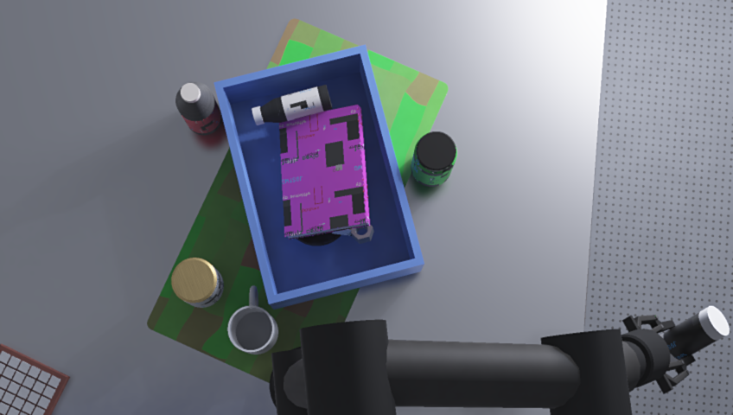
Input: The spot at (x=246, y=334) is how far from the camera?
A: 957 centimetres
B: 96 centimetres
C: 444 centimetres
D: 206 centimetres
Output: D
Input: The can at (x=197, y=283) is how far from the camera?
A: 477 centimetres
B: 306 centimetres
C: 126 centimetres
D: 197 centimetres
Output: D
Input: The nut at (x=362, y=238) is how far from the camera?
A: 137 centimetres
B: 415 centimetres
C: 287 centimetres
D: 199 centimetres
Output: D
Input: The jar at (x=433, y=158) is how far from the camera?
A: 197 centimetres
B: 416 centimetres
C: 882 centimetres
D: 93 centimetres
Output: A
Input: The bottle at (x=696, y=333) is how far from the camera?
A: 94 centimetres
B: 296 centimetres
C: 53 centimetres
D: 167 centimetres
Output: D
